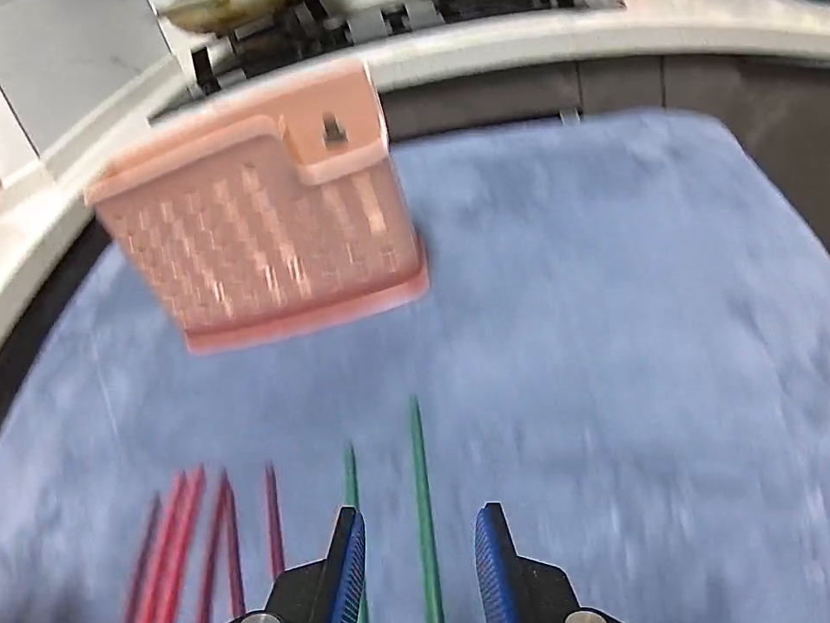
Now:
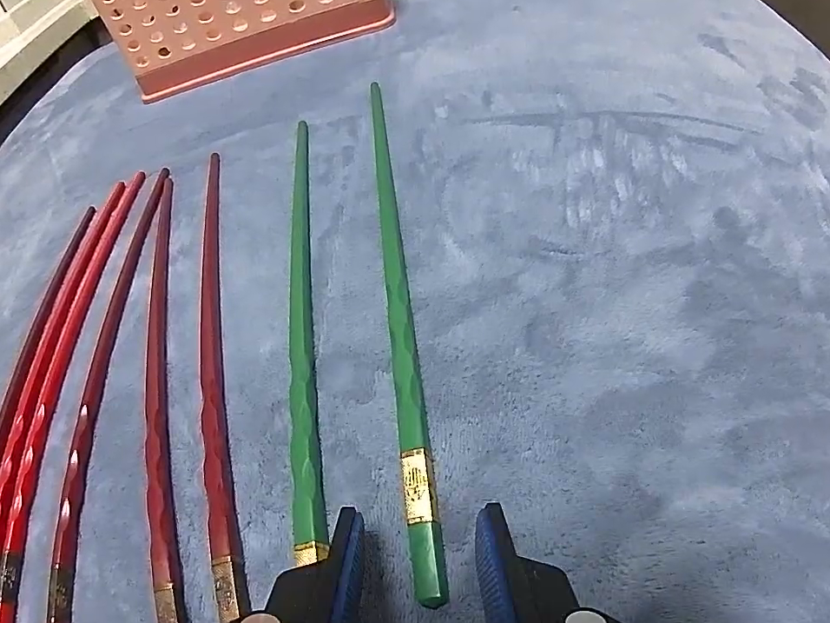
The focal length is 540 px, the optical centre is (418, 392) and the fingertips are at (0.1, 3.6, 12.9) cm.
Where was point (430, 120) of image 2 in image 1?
[466, 464]
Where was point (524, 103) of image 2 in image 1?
[553, 440]
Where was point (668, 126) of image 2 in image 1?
[682, 461]
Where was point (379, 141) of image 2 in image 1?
[421, 488]
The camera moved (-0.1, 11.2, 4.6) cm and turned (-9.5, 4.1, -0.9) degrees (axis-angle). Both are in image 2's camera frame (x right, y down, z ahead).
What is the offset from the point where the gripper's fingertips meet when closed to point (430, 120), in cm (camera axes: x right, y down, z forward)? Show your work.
In image 1: (466, 464)
Lens distortion: too large to triangulate
Estimated depth ≈ 22.0 cm
Right of the camera ≈ 0.5 cm
Down from the camera ≈ -12.2 cm
Offset = (right, down, depth) - fingertips = (0.5, -12.2, 22.0) - (0.1, 3.6, 12.9) = (0.4, -15.8, 9.1) cm
Is that point where the fingertips would close? no
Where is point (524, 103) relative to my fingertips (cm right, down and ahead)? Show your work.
In image 1: (553, 440)
Lens distortion: too large to triangulate
Estimated depth ≈ 21.5 cm
Right of the camera ≈ 4.8 cm
Down from the camera ≈ -13.0 cm
Offset = (right, down, depth) - fingertips = (4.8, -13.0, 21.5) - (0.1, 3.6, 12.9) = (4.7, -16.6, 8.6) cm
Is that point where the fingertips would close? no
